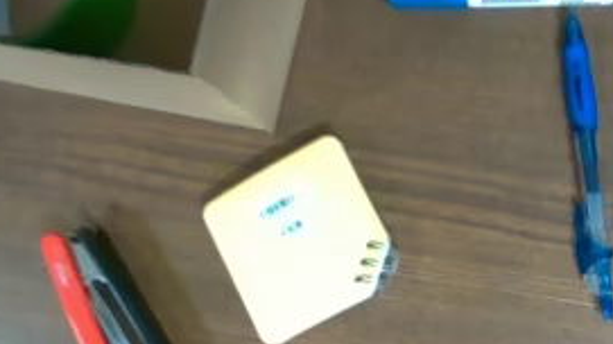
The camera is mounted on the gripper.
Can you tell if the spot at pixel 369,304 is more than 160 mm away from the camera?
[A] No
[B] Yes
B
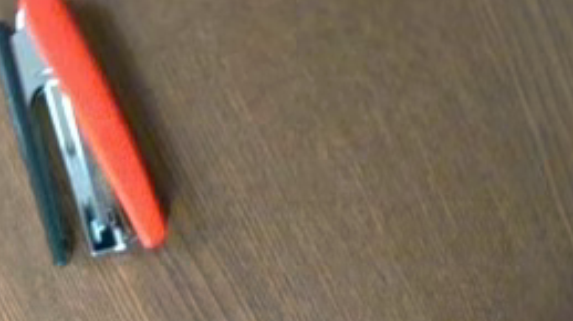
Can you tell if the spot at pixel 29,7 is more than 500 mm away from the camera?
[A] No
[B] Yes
A
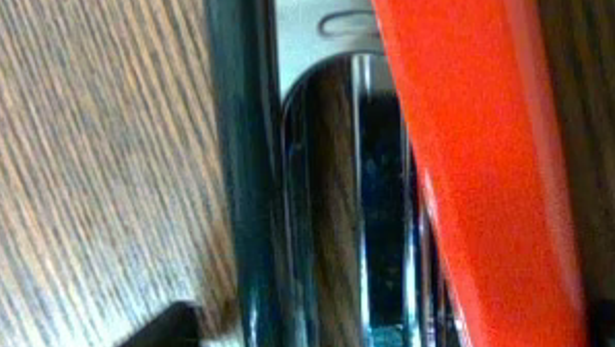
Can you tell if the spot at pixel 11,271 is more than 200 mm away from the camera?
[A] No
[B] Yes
A
